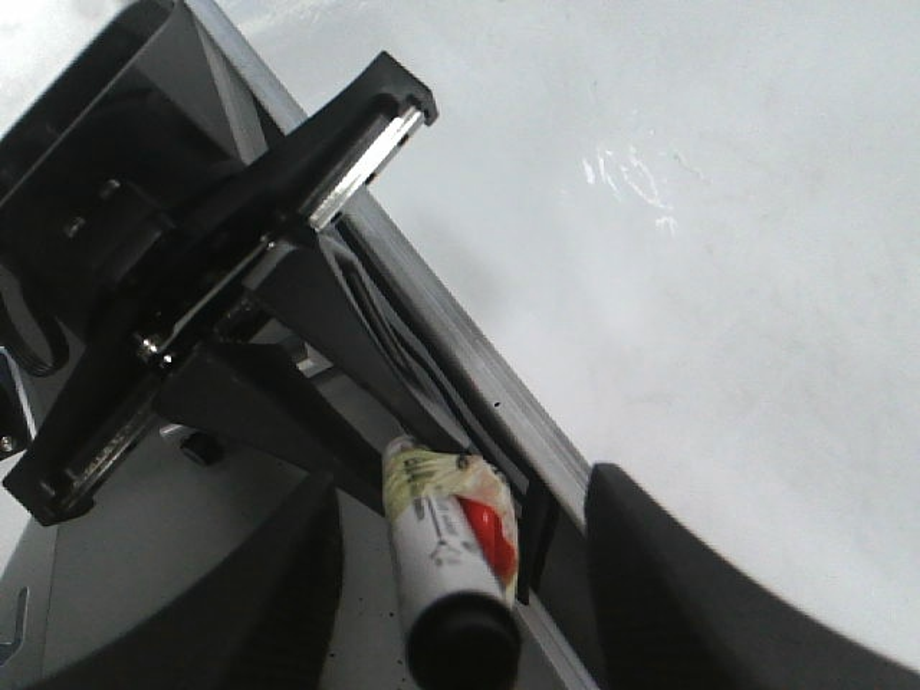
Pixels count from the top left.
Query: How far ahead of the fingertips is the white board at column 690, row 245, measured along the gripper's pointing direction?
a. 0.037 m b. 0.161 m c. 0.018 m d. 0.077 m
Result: b
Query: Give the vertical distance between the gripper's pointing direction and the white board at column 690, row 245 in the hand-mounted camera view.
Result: 0.007 m up
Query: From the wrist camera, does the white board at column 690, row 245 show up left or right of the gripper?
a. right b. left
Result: a
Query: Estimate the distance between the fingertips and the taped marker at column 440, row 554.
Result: 0.016 m
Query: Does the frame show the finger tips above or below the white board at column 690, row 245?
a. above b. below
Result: b
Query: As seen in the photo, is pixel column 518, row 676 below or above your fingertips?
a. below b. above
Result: a
